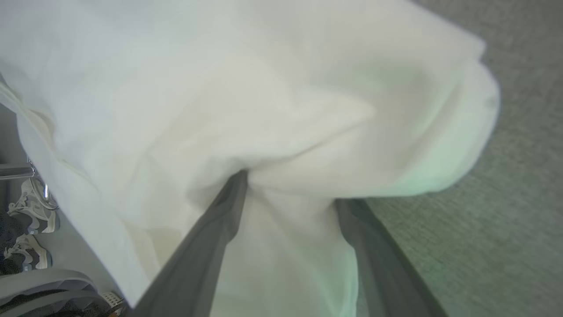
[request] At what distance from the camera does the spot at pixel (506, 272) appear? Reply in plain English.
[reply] It's about 73 millimeters away.
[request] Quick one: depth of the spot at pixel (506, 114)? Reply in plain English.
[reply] The depth is 65 millimeters.
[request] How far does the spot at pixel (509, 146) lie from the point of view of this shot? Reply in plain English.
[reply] 67 millimeters.
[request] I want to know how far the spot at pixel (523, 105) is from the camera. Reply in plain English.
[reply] 63 millimeters or so.
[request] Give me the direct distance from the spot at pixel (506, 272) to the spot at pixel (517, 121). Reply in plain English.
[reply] Looks like 53 millimeters.
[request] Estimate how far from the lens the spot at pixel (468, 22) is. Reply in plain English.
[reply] Approximately 66 millimeters.
